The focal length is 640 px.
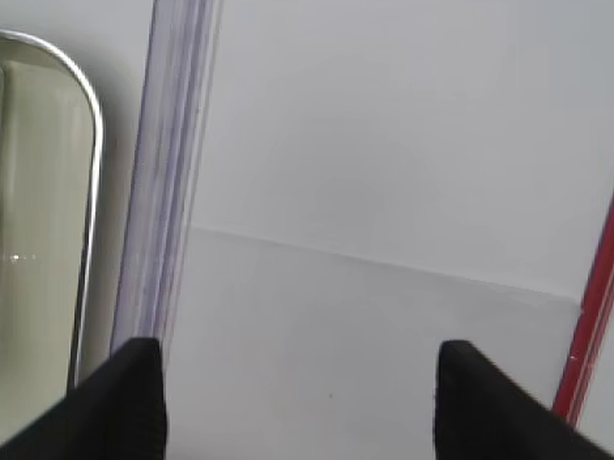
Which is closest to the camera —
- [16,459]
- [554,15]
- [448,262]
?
[16,459]

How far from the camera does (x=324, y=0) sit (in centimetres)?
22.0

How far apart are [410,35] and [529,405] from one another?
159 millimetres

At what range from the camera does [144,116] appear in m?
0.231

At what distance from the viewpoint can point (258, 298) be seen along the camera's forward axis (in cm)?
24.7

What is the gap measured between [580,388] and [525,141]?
99 mm

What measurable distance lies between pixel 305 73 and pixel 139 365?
146 millimetres

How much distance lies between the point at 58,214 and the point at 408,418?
0.515 ft

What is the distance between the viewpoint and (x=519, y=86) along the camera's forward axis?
224 millimetres

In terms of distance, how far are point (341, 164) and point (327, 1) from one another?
5.7cm

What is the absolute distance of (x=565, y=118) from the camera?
0.741ft

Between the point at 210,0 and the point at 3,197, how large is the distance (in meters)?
0.107

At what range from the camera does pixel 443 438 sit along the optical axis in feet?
0.376

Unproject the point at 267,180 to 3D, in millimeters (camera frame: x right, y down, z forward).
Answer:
(-15, -18, 236)

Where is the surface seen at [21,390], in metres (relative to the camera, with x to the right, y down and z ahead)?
(-0.115, 0.064, 0.259)

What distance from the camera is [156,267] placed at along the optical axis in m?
0.245

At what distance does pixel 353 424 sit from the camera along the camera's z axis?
25.8 centimetres

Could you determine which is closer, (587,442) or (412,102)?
(587,442)

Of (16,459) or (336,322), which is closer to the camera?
(16,459)

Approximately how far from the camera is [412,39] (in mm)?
222

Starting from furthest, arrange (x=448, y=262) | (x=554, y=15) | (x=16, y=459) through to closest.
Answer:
(x=448, y=262) > (x=554, y=15) > (x=16, y=459)

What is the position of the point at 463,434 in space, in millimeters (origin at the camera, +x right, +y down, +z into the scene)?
(25, 32, 103)
